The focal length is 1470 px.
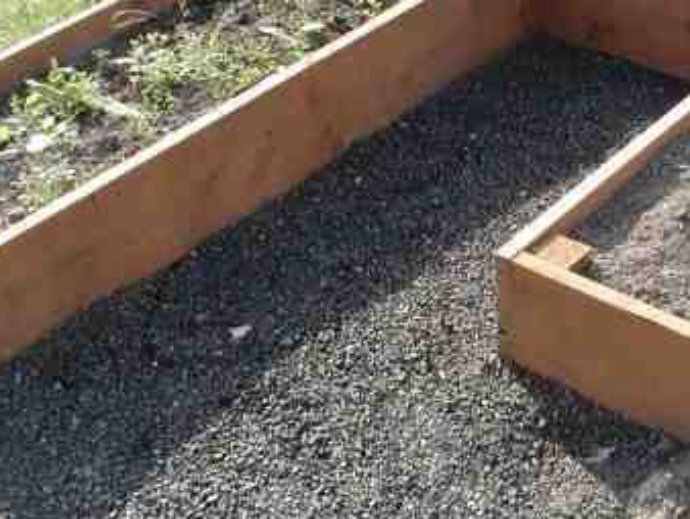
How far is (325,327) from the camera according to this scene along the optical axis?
4160 millimetres

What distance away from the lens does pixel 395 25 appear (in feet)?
15.9

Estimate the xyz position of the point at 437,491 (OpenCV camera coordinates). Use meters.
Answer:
(0.23, 0.56, 3.61)

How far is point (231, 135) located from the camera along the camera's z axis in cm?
445

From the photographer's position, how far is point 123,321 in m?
4.23

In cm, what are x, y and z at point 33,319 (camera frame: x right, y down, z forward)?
(-85, 16, 414)

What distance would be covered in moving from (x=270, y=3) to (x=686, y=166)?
1.67 m

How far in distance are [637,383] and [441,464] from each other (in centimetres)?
53

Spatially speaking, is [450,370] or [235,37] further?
[235,37]

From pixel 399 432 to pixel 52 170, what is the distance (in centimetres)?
135

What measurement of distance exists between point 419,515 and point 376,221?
4.06 feet

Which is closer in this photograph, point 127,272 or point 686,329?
point 686,329

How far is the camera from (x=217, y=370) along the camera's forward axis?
13.3 ft

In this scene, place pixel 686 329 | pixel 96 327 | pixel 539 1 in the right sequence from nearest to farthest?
pixel 686 329
pixel 96 327
pixel 539 1

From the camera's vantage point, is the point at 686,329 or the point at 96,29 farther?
the point at 96,29

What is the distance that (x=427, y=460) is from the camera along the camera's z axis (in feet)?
12.1

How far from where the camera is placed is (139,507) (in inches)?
144

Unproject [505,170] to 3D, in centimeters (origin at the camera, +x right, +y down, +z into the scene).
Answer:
(52, -29, 474)

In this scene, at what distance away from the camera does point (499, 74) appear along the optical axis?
17.2 feet

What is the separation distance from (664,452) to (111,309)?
163 centimetres

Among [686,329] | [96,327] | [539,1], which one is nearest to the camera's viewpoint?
[686,329]

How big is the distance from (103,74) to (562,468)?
2.11m

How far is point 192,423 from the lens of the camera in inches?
153
